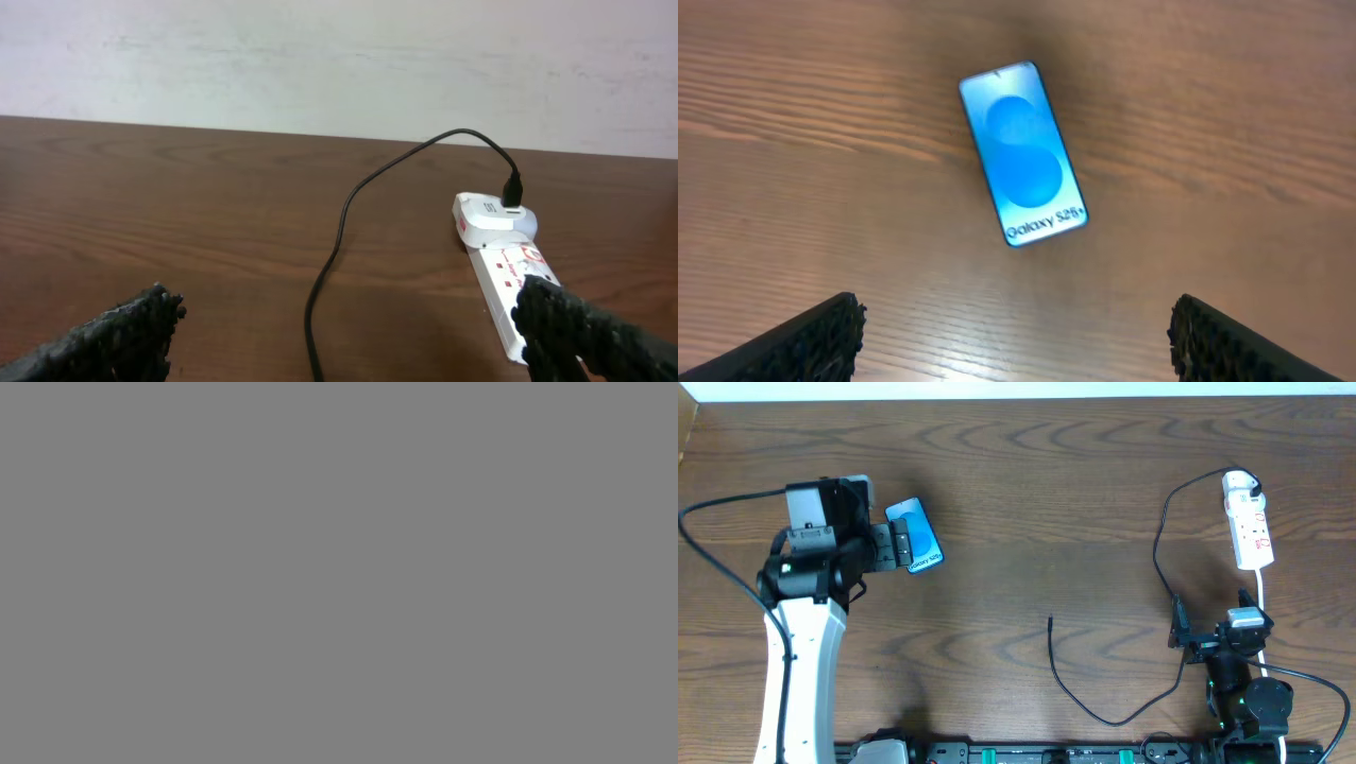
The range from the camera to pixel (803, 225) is 29.4 centimeters.
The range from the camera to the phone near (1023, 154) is 30.2 centimeters.
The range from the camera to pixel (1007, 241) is 29.3 centimeters.
